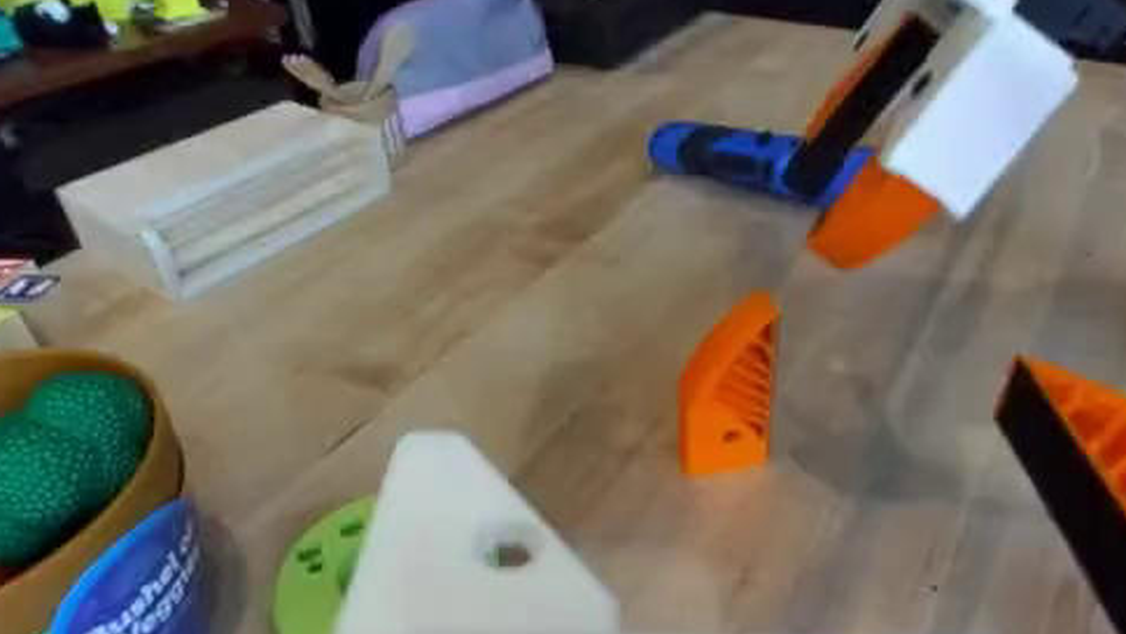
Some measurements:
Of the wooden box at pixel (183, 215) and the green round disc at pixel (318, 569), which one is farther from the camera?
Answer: The wooden box
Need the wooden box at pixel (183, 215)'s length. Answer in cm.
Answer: 20.6 centimetres
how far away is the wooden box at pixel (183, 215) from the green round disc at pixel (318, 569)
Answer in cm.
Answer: 30.5 centimetres
